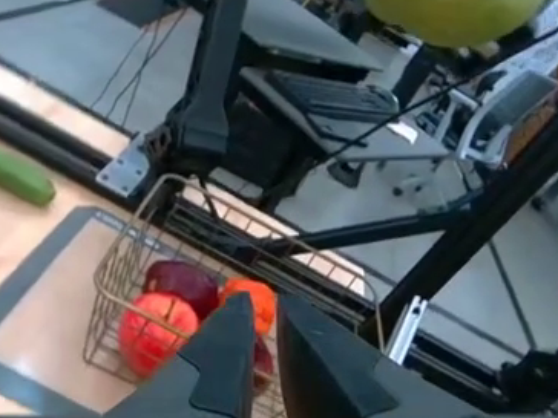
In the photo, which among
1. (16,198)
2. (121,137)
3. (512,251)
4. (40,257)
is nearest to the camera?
(40,257)

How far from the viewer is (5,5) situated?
289.0cm

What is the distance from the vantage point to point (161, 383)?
64 millimetres

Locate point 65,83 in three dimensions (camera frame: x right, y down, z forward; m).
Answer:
(-1.146, -0.675, 2.564)

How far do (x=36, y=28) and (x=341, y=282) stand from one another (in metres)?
2.861

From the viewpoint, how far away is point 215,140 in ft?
2.057

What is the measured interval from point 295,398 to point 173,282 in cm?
44.3

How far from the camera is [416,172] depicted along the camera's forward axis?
4.080 meters

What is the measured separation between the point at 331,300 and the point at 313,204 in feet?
7.442

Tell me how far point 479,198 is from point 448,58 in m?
0.281

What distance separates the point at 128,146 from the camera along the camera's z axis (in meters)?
0.744

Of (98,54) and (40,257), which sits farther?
(98,54)

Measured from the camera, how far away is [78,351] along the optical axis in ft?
1.501

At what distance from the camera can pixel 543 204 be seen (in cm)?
550.1

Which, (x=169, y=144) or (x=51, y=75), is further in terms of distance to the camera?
(x=51, y=75)

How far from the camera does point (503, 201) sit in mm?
599

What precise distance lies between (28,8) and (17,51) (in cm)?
65.9

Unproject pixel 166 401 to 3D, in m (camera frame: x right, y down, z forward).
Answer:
(-0.014, 0.024, 0.059)

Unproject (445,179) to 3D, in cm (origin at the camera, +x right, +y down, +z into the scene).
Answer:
(137.8, -23.9, 439.8)

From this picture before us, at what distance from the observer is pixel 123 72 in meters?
3.019

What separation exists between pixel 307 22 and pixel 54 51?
1843 mm

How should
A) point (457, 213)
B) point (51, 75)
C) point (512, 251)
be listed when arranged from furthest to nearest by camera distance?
point (512, 251), point (51, 75), point (457, 213)
